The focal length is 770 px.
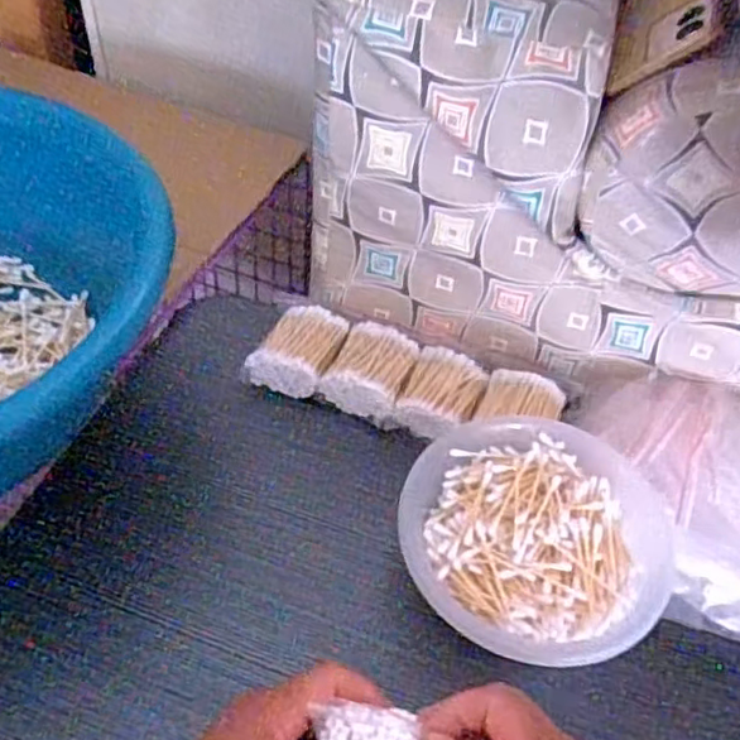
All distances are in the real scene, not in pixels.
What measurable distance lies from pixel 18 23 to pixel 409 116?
70.4 cm

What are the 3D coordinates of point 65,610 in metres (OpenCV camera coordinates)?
(-0.208, 0.164, 0.525)

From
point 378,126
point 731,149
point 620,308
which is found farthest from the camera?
point 620,308

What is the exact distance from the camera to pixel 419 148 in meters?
0.52

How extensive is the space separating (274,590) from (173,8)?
62.6 cm

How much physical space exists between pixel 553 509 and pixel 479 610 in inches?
3.18

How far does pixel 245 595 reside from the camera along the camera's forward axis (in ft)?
1.87

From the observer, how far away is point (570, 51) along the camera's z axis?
1.460ft

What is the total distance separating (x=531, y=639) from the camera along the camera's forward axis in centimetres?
44.6

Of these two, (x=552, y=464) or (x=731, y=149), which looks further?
(x=552, y=464)

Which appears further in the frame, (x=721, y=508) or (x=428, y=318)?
(x=428, y=318)

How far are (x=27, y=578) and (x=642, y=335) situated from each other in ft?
1.54

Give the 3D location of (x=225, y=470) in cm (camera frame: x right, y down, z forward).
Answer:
(-11.3, 7.9, 60.1)

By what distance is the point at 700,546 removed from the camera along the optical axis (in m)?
0.52

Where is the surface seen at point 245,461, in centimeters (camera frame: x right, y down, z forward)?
(-9.8, 7.2, 60.7)

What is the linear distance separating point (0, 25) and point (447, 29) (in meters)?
0.76

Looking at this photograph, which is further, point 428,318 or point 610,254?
point 428,318

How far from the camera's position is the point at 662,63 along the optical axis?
1.534 ft

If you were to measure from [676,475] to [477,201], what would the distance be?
0.23 meters

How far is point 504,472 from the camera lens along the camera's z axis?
507 mm

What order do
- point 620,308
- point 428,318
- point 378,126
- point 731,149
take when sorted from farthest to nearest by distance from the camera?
point 428,318 → point 620,308 → point 378,126 → point 731,149

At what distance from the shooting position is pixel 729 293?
0.53m

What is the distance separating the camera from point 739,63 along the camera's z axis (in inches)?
17.16
